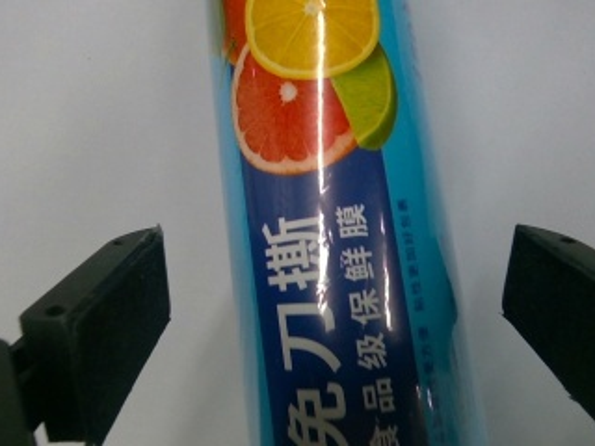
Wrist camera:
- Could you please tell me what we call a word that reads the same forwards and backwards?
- A palindrome.
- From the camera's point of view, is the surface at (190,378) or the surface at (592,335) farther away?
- the surface at (190,378)
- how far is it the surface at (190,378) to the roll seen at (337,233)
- 97 millimetres
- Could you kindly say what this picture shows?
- The picture shows a blue, tube-shaped package of cling film with Chinese text and citrus fruit images, lying on a pale surface between two black gripper fingers.
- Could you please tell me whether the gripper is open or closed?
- It is open.
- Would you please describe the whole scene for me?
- A shiny blue roll-shaped package with citrus fruit pictures and white Chinese lettering lies on a plain, pale surface. Two black gripper fingers are visible, one on each side of the package. Light reflects along the glossy wrapping.
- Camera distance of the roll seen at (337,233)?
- 81 millimetres
